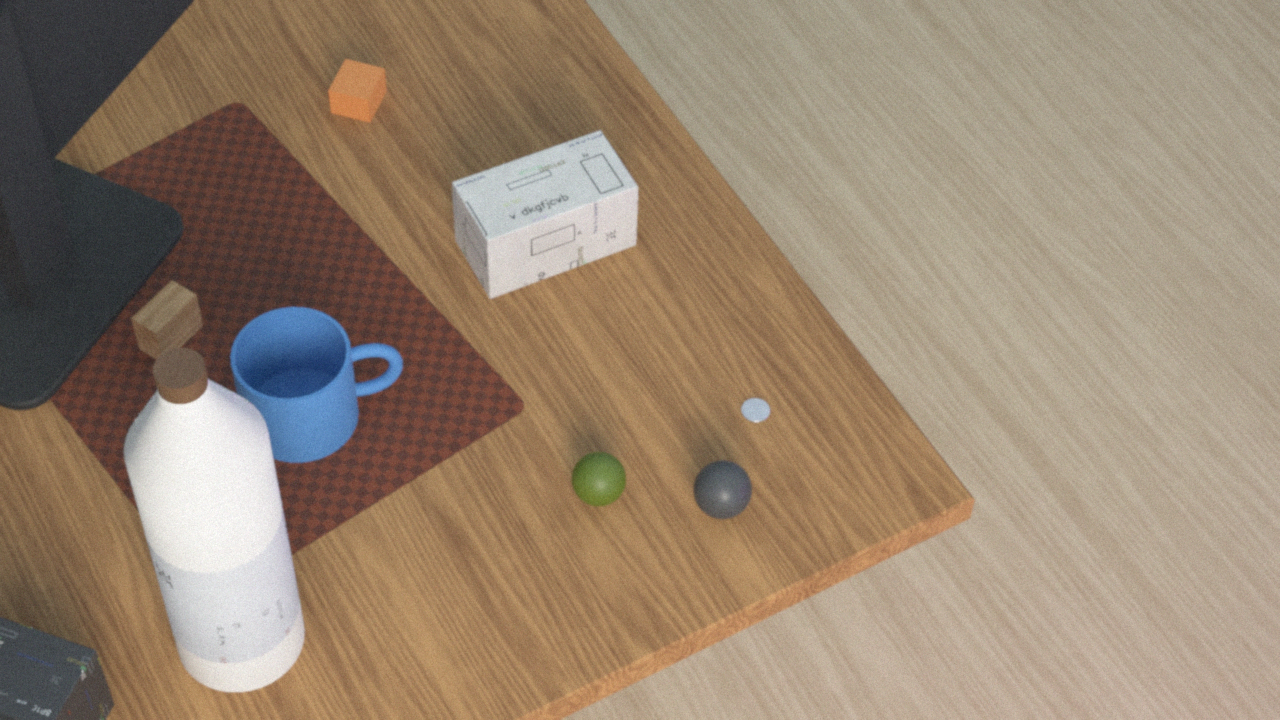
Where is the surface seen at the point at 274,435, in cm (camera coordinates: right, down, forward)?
(-26.5, 5.5, 161.9)

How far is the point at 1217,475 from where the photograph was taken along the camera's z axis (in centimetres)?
268.7

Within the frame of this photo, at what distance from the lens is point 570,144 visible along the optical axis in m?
1.75

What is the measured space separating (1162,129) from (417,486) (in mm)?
1695

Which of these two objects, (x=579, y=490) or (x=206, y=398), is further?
(x=579, y=490)

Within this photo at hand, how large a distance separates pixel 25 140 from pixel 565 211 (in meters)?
0.40

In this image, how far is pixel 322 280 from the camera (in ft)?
5.74

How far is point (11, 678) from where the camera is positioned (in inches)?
56.88

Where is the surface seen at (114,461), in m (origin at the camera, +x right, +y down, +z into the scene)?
(-0.386, 0.075, 1.640)

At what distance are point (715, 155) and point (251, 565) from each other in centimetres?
165.2

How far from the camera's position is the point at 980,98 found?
3056mm

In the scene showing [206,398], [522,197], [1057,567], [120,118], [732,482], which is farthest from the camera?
[1057,567]

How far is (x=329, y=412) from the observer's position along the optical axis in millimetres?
1612

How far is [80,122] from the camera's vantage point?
1.72 metres

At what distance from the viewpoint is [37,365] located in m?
1.68

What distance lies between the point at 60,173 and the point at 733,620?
2.180ft

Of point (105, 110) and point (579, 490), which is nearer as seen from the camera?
point (579, 490)
